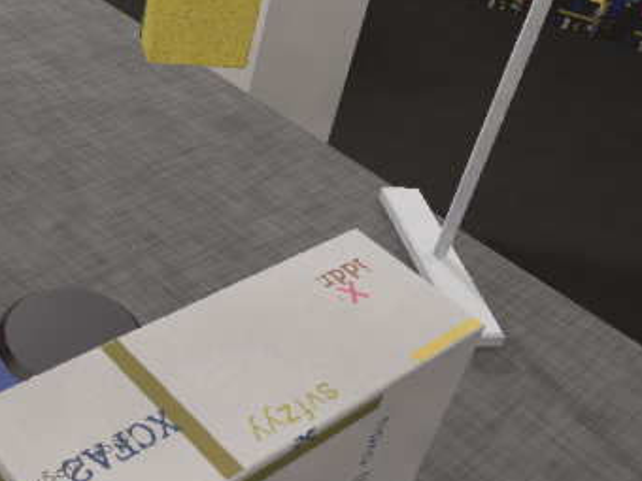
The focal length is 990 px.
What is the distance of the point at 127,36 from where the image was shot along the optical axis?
2.942ft

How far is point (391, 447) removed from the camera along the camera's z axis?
1.148ft

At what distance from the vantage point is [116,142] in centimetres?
75.8

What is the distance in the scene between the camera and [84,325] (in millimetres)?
424

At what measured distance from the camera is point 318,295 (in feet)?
1.097

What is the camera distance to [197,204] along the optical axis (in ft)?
2.363

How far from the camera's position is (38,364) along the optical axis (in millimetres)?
400

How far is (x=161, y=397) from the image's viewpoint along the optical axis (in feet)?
0.924

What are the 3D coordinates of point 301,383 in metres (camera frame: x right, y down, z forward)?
(-0.006, 0.043, 0.300)

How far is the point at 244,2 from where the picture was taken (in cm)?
54.6

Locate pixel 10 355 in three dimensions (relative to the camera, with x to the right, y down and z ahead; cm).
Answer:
(-12.9, 4.9, 40.1)
